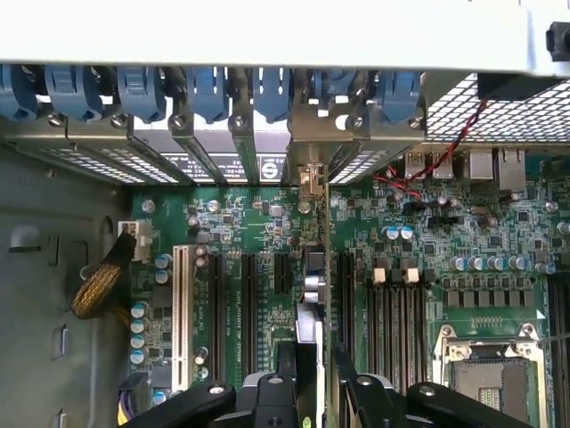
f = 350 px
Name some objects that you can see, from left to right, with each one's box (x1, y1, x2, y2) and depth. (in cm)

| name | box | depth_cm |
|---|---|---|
| blue plastic latch | [45, 65, 103, 121] | 10.3 |
| blue plastic latch | [118, 66, 167, 123] | 10.3 |
| white PCI slot | [172, 245, 194, 391] | 21.3 |
| blue plastic latch | [186, 67, 229, 124] | 10.5 |
| black memory slot | [208, 254, 227, 381] | 22.1 |
| black memory slot | [241, 254, 258, 378] | 22.2 |
| blue plastic latch | [253, 68, 292, 123] | 10.9 |
| black memory slot | [273, 253, 292, 293] | 22.1 |
| blue plastic latch | [312, 69, 356, 108] | 11.0 |
| black memory slot | [337, 252, 355, 358] | 22.2 |
| black memory slot | [367, 281, 380, 374] | 22.6 |
| blue plastic latch | [375, 71, 420, 123] | 10.7 |
| black memory slot | [379, 286, 395, 383] | 22.5 |
| black memory slot | [386, 288, 402, 391] | 22.4 |
| black memory slot | [398, 285, 415, 391] | 22.4 |
| black memory slot | [412, 283, 428, 383] | 22.4 |

